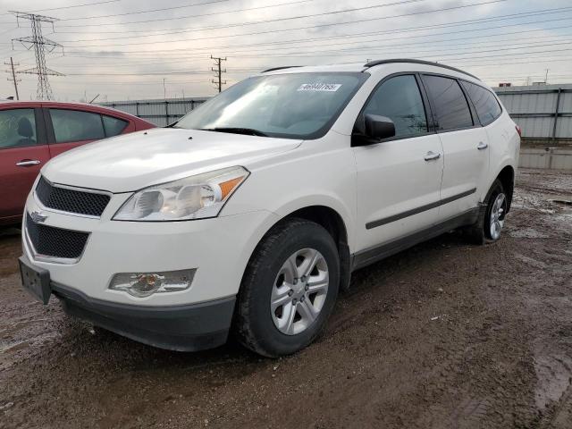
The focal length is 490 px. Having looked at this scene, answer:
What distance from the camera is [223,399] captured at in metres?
2.55

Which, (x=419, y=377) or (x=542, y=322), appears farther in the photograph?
(x=542, y=322)

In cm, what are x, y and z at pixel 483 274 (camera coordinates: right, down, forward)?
(183, 56, 453)

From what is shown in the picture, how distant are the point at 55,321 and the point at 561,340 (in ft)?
11.4

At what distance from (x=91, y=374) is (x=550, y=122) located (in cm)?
2872

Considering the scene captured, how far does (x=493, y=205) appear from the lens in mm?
5410

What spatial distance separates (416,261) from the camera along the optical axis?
4891mm

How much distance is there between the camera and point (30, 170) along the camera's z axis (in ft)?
17.0

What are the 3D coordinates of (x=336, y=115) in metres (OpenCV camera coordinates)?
(0.34, -0.67, 3.28)

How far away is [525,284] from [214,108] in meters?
3.12

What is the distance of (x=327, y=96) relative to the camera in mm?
3492

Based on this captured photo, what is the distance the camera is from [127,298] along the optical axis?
239 centimetres

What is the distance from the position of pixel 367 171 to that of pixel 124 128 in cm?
394

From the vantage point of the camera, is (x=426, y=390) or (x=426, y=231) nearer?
(x=426, y=390)

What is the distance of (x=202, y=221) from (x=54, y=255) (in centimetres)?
86

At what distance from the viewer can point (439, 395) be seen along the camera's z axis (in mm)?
2596

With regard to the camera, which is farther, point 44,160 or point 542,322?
point 44,160

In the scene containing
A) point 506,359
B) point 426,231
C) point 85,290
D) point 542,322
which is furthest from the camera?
point 426,231

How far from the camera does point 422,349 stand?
3078 millimetres

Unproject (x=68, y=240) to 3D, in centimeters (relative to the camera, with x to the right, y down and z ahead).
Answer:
(-113, 14, 253)

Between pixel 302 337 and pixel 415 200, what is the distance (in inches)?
60.4

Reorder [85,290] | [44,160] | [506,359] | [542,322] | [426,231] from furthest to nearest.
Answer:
[44,160], [426,231], [542,322], [506,359], [85,290]

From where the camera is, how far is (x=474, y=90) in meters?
5.13
